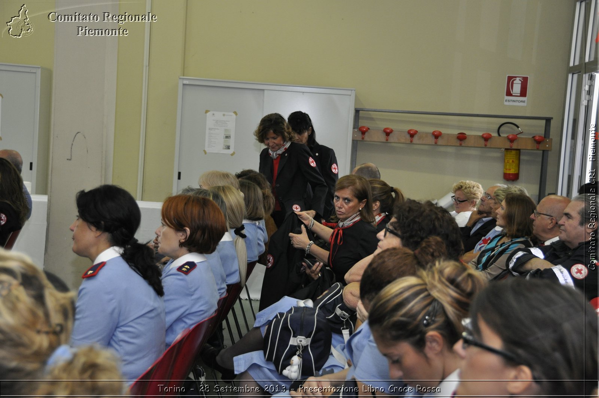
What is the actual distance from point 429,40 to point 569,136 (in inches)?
78.6

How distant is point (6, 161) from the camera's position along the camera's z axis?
318 centimetres

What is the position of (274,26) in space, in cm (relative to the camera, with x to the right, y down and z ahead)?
(-30, -206, 608)

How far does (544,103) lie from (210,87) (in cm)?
399

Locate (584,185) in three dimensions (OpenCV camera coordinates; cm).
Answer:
(176, -8, 315)

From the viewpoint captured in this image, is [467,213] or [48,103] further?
[48,103]

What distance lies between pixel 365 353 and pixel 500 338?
2.34ft

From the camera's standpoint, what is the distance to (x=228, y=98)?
19.2 ft

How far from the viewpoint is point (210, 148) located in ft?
19.4

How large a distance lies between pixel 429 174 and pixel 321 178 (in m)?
2.35

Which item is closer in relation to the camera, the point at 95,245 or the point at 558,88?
the point at 95,245

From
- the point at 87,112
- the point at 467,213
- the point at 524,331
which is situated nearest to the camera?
the point at 524,331

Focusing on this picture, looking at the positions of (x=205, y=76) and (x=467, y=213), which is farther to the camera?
(x=205, y=76)

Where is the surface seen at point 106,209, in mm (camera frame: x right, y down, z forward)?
(-705, 37, 1857)

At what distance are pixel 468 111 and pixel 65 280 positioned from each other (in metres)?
4.78

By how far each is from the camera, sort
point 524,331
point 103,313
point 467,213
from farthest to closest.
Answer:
point 467,213, point 103,313, point 524,331

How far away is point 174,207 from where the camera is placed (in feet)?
6.98

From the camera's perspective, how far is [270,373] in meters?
2.12

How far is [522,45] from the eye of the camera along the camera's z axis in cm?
610

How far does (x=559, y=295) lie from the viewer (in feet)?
2.88

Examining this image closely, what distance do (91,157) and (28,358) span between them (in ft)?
9.67

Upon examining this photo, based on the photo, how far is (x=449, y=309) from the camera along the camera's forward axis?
1242 mm

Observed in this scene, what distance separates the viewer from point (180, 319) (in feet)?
6.62
